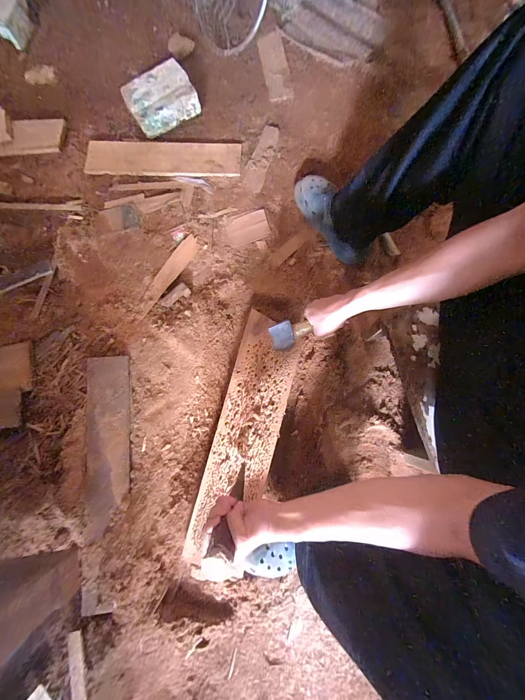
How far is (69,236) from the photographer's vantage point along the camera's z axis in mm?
702

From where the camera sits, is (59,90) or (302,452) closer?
(302,452)

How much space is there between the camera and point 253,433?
0.545m

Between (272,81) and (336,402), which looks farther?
(272,81)

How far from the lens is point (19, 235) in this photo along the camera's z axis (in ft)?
2.284

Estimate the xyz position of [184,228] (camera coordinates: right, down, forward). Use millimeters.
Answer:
(-200, -313, 702)

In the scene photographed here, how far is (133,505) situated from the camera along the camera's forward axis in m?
0.539

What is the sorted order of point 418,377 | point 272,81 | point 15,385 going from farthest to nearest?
point 272,81, point 15,385, point 418,377

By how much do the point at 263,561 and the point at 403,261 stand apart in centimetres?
71.9

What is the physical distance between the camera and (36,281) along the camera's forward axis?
2.169 feet

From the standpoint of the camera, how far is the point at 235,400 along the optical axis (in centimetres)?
55.7

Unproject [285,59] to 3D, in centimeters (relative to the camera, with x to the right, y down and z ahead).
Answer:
(6.9, -85.6, 80.2)

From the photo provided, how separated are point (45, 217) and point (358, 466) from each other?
3.241 ft

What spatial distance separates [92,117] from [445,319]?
3.402ft

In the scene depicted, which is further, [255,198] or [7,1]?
[7,1]

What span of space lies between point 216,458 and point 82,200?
741 millimetres

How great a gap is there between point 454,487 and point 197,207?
2.512 ft

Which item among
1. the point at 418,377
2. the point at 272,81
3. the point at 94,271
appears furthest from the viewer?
the point at 272,81

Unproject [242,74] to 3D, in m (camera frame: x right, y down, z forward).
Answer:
(-0.057, -0.783, 0.772)

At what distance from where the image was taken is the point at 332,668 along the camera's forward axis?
0.521 metres

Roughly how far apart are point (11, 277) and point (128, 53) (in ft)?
2.501

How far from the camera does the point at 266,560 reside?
0.462m

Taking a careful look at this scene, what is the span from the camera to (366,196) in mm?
607
